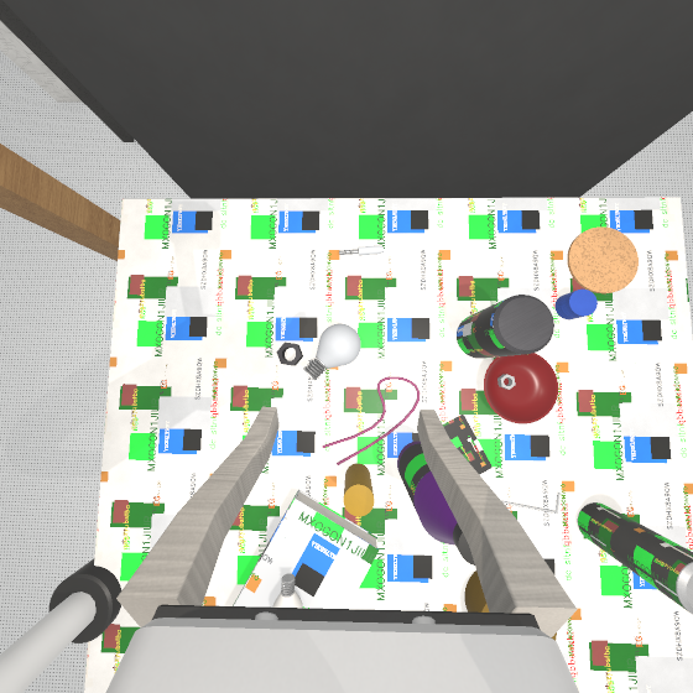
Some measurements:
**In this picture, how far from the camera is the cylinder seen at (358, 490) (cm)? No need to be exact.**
34 cm

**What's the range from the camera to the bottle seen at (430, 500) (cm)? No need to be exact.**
28 cm

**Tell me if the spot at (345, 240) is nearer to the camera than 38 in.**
yes

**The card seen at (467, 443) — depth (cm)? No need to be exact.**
42 cm

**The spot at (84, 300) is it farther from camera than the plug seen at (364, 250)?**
yes

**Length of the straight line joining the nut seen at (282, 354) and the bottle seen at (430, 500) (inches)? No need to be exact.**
11 in

